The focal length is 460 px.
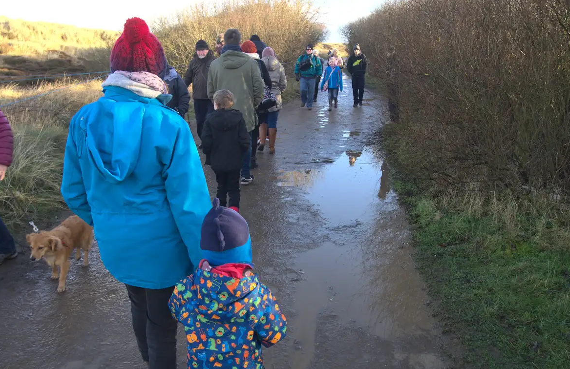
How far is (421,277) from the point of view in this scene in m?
4.47

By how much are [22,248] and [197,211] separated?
3.86 meters

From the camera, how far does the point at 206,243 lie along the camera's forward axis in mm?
2054

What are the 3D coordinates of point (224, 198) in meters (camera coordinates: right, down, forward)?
(-0.79, 0.19, 6.09)

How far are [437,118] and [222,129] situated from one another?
10.2 feet

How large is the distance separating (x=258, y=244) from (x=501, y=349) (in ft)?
9.27

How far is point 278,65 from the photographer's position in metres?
9.11

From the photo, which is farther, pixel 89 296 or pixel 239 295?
pixel 89 296

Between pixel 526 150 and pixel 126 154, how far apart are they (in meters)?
4.78

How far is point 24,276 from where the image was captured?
14.9 feet

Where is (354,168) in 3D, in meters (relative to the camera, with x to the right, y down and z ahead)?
(1.29, -0.30, 8.50)

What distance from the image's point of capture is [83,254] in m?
4.85

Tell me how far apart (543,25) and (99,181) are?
4.79m

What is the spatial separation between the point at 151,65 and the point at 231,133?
10.8 feet

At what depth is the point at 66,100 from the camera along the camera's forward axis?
10.2 meters

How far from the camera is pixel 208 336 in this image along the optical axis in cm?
208

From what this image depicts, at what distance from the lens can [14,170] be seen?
243 inches

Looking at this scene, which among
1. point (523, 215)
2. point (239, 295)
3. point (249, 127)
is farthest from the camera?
point (249, 127)

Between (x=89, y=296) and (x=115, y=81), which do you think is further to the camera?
(x=89, y=296)

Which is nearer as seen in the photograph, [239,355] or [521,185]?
[239,355]

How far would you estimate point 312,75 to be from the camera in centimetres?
1429

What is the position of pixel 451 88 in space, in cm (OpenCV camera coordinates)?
(220, -127, 610)

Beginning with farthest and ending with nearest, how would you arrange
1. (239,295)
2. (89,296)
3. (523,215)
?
(523,215)
(89,296)
(239,295)
